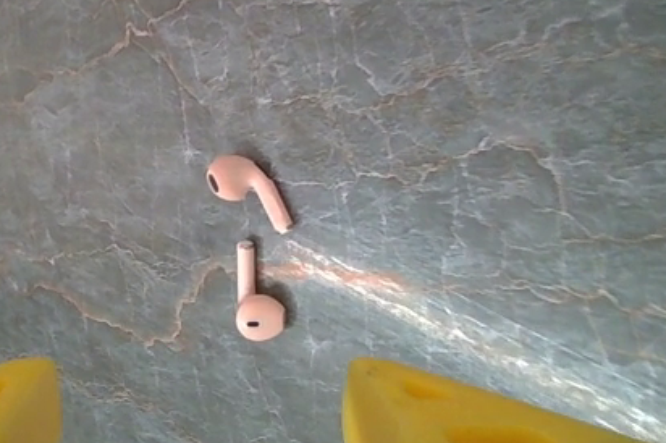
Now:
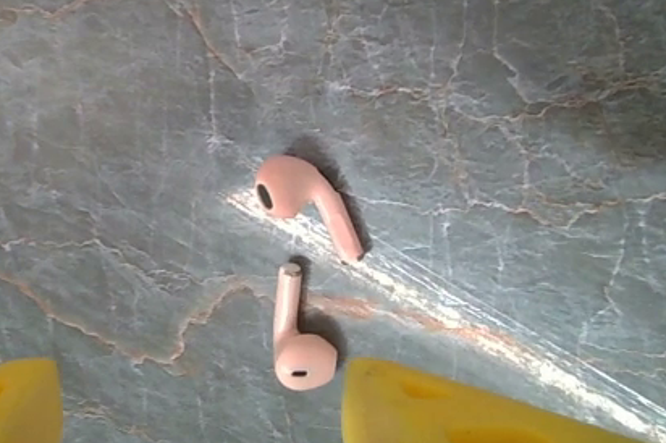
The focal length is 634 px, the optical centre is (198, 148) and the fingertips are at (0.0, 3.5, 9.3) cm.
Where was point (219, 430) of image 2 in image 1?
[211, 395]
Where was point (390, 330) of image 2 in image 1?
[319, 285]
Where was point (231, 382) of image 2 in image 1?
[217, 349]
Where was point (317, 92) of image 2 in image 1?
[251, 107]
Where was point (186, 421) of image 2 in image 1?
[188, 390]
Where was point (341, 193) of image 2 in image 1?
[274, 180]
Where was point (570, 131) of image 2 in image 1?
[410, 112]
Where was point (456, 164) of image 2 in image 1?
[344, 147]
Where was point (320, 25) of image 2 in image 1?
[248, 57]
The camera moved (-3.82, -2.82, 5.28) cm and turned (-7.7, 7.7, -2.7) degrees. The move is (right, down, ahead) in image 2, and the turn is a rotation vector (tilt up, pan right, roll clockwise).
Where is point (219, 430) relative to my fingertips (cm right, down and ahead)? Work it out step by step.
Match in image 1: (211, 395)
Lens distortion: small
Without the rotation = (211, 395) rotated by (7.7, -7.7, 2.7) degrees = (117, 301)
Disparity in y = 301 - 430 = -129 px
Pixels from centre = 301 - 148 = 153 px
Depth = (focal length * move down - pixels from centre * move ahead) / disparity = (634 * (-2.82) - 153 * 5.28) / (-129) = (-1787.88 - 807.84) / (-129) = -2595.72 / (-129) = 20.1 cm
Right of the camera = (x - centre x) * depth / focal length = (219 - 198) * 20.1 / 634 = 0.7 cm
Down from the camera = (y - centre y) * depth / focal length = (430 - 148) * 20.1 / 634 = 8.9 cm
From the fingertips = (right, down, depth) - fingertips = (0.7, 8.9, 20.1) - (0.0, 3.5, 9.3) = (0.7, 5.4, 10.8) cm
Would closing now pinch that exact spot? no
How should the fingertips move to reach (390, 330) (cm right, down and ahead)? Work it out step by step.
Match in image 1: (319, 285)
Lens distortion: small
Without the rotation = (319, 285) rotated by (7.7, -7.7, 2.7) degrees = (226, 200)
Disparity in x = 226 - 390 = -164 px
Pixels from centre = 226 - 198 = 28 px
Depth = (focal length * move right - pixels from centre * move ahead) / disparity = (634 * (-3.82) - 28 * 5.28) / (-164) = (-2421.88 - 147.84) / (-164) = -2569.72 / (-164) = 15.7 cm
Right of the camera = (x - centre x) * depth / focal length = (390 - 198) * 15.7 / 634 = 4.8 cm
Down from the camera = (y - centre y) * depth / focal length = (330 - 148) * 15.7 / 634 = 4.5 cm
From the fingertips = (right, down, depth) - fingertips = (4.8, 4.5, 15.7) - (0.0, 3.5, 9.3) = (4.8, 1.0, 6.4) cm
Would closing now pinch that exact spot? no
